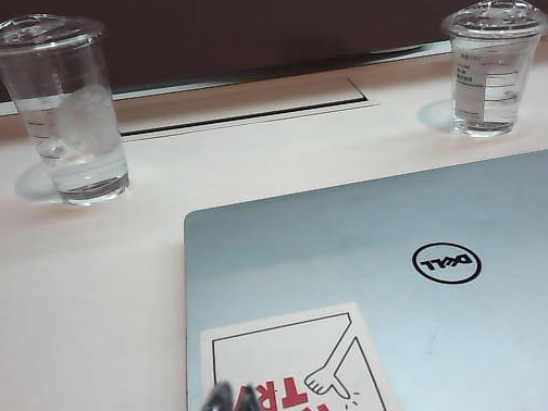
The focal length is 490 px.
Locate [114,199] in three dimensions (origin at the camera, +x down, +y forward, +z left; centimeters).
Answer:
(-0.6, 46.4, 14.8)

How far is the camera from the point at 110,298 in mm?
346

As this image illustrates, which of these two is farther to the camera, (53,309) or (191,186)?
(191,186)

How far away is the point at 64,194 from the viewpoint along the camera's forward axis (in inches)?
18.09

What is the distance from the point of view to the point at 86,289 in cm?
35.7

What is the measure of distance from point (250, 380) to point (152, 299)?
117mm

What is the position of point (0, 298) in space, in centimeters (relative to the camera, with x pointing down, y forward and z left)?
(6.6, 35.9, 19.5)

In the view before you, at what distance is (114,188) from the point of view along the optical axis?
1.526ft

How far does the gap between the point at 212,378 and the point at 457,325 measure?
0.433 feet

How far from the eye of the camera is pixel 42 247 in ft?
1.341

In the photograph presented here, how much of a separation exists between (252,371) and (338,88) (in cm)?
48.1

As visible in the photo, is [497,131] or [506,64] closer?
[506,64]

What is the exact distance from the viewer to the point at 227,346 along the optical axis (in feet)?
0.885

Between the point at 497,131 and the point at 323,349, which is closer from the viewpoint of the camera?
the point at 323,349

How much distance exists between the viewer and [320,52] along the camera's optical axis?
0.705 metres

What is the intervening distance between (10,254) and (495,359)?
36.1 cm

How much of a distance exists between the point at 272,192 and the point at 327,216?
0.305 feet

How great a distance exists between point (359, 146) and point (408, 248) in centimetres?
20.2

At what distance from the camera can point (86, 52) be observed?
396 mm

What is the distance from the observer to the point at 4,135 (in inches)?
25.07

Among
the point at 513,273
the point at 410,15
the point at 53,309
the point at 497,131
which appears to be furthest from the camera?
the point at 410,15

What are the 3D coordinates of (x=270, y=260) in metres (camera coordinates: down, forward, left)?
(0.037, 0.328, 0.003)

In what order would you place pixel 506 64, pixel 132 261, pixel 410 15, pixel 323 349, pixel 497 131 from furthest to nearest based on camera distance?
pixel 410 15 > pixel 497 131 > pixel 506 64 > pixel 132 261 > pixel 323 349
